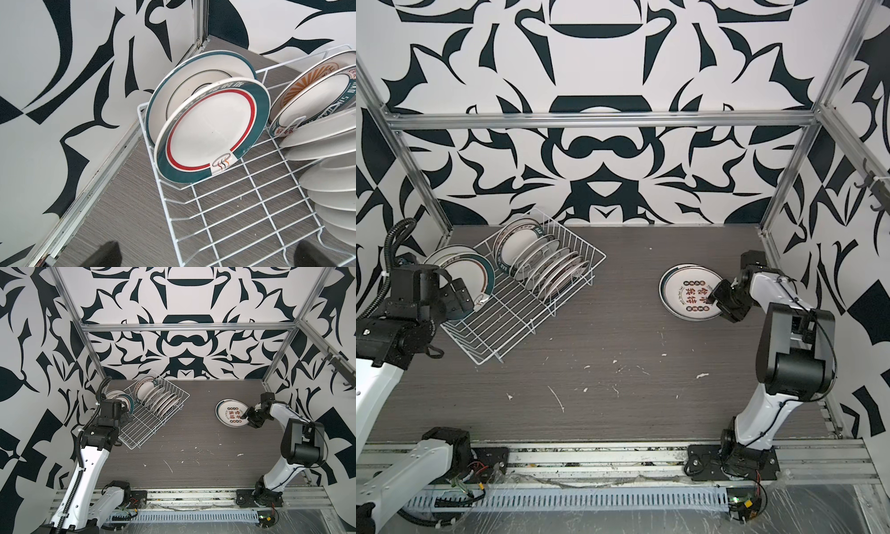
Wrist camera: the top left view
Query: How far past the fingertips, in the pointing direction, is the teal-rimmed plate at (208, 135)? (in cm) Answer in JSON.
Result: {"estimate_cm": 21.7}
Query: What's the sideways correction so the jaws line up with the teal-rimmed plate at (208, 135)? (in cm) Answer in JSON. Positive means right.
Result: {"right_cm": 0.9}
